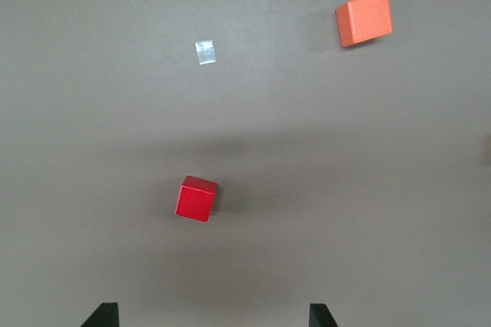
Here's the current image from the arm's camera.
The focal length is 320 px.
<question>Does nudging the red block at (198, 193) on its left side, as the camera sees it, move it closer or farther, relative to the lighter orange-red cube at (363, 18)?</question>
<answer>closer</answer>
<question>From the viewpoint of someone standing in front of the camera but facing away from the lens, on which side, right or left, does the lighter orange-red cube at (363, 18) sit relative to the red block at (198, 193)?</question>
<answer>right</answer>
